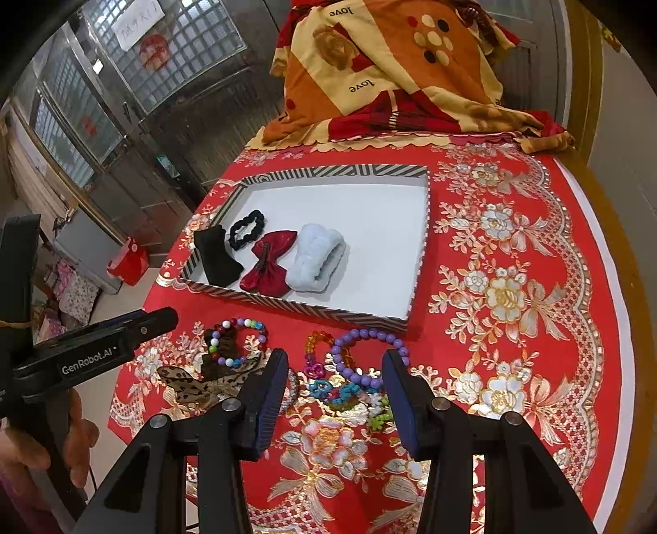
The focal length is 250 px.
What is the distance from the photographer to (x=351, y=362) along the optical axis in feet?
0.781

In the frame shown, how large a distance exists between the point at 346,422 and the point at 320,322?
10.9 cm

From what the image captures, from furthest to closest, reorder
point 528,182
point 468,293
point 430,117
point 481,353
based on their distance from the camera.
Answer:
point 430,117 > point 528,182 > point 468,293 > point 481,353

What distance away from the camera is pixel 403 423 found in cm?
7.9

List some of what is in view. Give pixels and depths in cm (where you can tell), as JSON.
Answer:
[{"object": "purple bead bracelet", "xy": [366, 353]}, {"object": "multicoloured bead bracelet", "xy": [238, 341]}, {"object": "striped-rim white tray", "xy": [300, 306], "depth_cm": 25.2}, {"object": "red floral cloth", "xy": [513, 288], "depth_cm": 22.4}]

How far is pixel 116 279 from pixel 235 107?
2.433 m

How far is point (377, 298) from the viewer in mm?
265

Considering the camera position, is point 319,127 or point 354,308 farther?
point 319,127

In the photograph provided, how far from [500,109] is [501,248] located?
13.49 inches

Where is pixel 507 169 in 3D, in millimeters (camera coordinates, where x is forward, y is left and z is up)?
(308, -291, 202)

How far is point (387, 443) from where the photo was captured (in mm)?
193

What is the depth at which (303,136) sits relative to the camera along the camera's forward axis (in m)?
0.490

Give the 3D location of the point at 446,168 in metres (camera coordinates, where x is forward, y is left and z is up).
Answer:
(0.343, -0.187, 0.199)

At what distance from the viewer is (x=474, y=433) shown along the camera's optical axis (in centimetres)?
6.4

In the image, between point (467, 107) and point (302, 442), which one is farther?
point (467, 107)

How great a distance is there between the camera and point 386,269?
0.915 feet

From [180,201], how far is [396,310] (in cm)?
135.7

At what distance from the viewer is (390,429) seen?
0.199 metres
